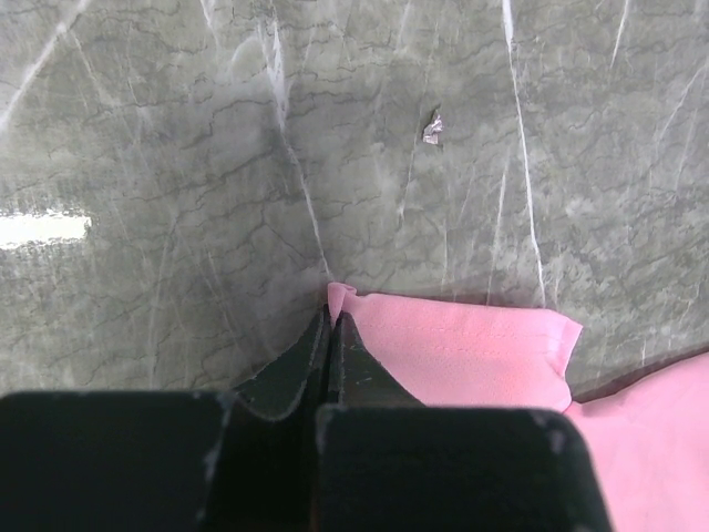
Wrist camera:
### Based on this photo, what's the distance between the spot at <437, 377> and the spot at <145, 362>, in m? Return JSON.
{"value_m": 0.107}

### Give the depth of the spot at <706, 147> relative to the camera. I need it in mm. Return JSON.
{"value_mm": 241}

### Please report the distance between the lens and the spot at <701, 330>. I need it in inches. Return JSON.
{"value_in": 10.5}

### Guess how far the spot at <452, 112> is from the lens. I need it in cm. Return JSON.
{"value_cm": 16.5}

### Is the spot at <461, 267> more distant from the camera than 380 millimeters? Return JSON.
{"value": false}

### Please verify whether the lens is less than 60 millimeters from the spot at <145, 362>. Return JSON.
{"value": false}

